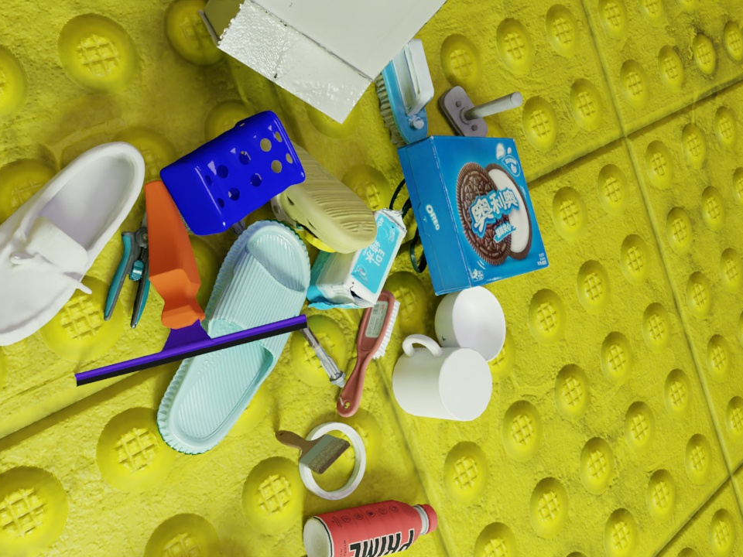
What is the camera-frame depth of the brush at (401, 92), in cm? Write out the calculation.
Edge pixels: (403, 47), (426, 138)
Actual size across the line of sight ≈ 12.4 cm
Size in the image = sqrt((426 - 403)^2 + (138 - 47)^2) = 94 px
Focal length ≈ 710 px
Distance from the camera = focal length * actual size / size in the image = 710 * 12.4 / 94 = 93.7 cm
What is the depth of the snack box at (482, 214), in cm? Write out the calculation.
Edge pixels: (453, 136), (492, 282)
Actual size across the line of sight ≈ 20.4 cm
Size in the image = sqrt((492 - 453)^2 + (282 - 136)^2) = 151 px
Distance from the camera = focal length * actual size / size in the image = 710 * 20.4 / 151 = 95.9 cm
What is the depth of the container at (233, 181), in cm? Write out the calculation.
Edge pixels: (178, 209), (291, 139)
Actual size across the line of sight ≈ 13.8 cm
Size in the image = sqrt((291 - 178)^2 + (209 - 139)^2) = 133 px
Distance from the camera = focal length * actual size / size in the image = 710 * 13.8 / 133 = 73.7 cm
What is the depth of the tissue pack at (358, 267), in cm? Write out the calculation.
Edge pixels: (384, 208), (342, 308)
Actual size across the line of sight ≈ 13.3 cm
Size in the image = sqrt((384 - 342)^2 + (308 - 208)^2) = 108 px
Distance from the camera = focal length * actual size / size in the image = 710 * 13.3 / 108 = 87.4 cm
